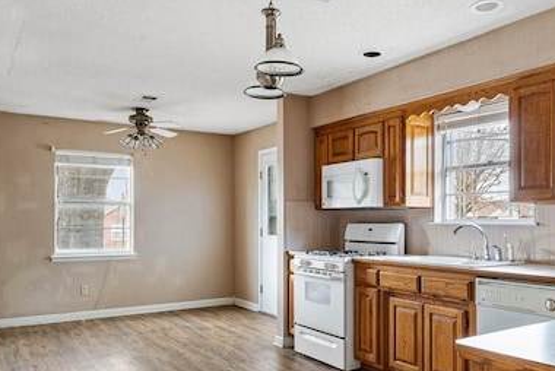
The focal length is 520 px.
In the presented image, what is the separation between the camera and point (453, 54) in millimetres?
3760

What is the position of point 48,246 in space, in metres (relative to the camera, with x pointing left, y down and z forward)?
(2.73, 0.75, 6.60)

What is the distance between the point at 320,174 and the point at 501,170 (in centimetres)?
194

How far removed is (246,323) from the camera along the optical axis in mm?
6193

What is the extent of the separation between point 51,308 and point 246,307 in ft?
7.82

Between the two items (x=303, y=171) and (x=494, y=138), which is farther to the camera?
(x=303, y=171)

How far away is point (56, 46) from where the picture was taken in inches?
161

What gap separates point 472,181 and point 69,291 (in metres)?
5.06

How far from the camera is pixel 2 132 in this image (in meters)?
6.48

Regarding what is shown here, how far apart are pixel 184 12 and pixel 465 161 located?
7.76 feet

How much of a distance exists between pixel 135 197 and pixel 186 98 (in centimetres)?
204

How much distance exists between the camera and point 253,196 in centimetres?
726

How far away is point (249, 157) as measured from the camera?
7.44 m

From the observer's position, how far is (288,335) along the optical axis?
16.4 ft

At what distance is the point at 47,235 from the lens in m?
6.61

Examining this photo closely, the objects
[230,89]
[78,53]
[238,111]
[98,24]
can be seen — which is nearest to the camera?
[98,24]

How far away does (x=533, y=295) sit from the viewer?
2.74 metres

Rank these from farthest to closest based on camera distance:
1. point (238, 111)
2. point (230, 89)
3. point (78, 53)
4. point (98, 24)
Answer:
1. point (238, 111)
2. point (230, 89)
3. point (78, 53)
4. point (98, 24)

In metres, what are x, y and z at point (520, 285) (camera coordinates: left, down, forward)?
(-1.41, 0.58, 2.83)

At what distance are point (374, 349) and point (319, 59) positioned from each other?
7.67 ft

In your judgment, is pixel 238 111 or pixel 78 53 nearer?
pixel 78 53

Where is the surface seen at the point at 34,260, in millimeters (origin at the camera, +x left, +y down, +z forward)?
(2862, 916, 6520)

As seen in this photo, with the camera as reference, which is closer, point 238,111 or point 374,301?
point 374,301
